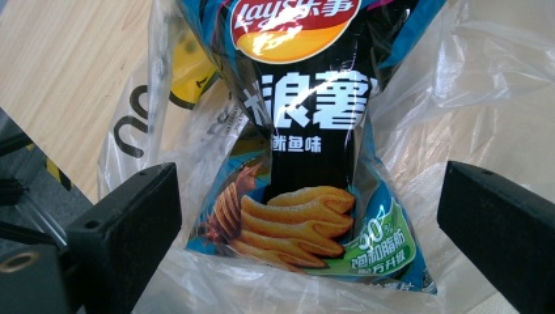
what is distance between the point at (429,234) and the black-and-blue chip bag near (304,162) About 0.126m.
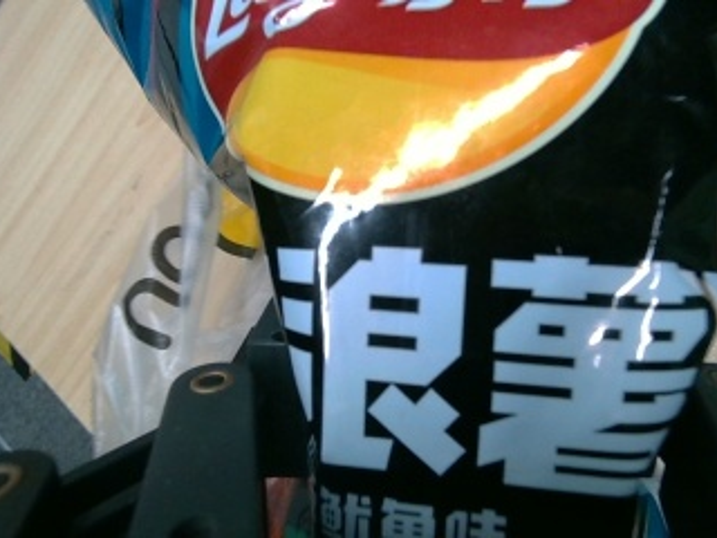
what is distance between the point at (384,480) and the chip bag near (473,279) About 0.031m.
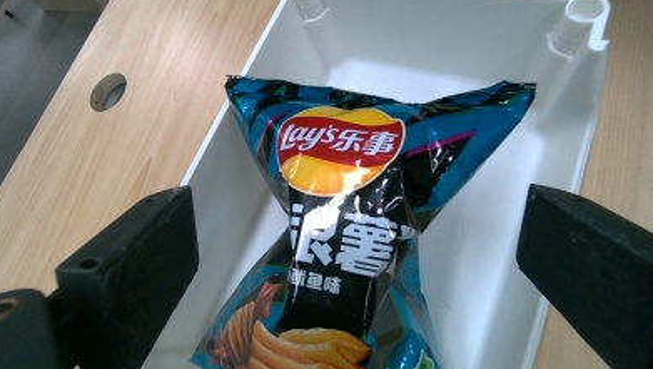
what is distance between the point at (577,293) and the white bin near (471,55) About 0.208m.
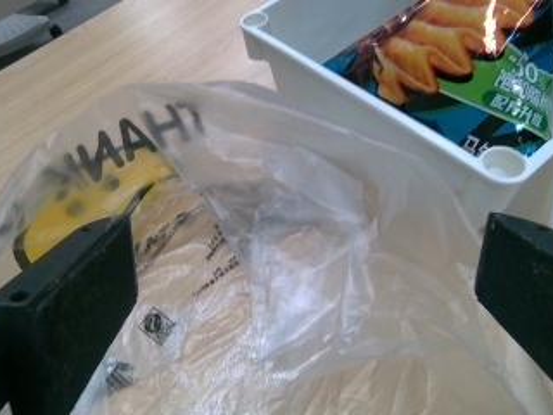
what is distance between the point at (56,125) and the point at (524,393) About 0.395m.
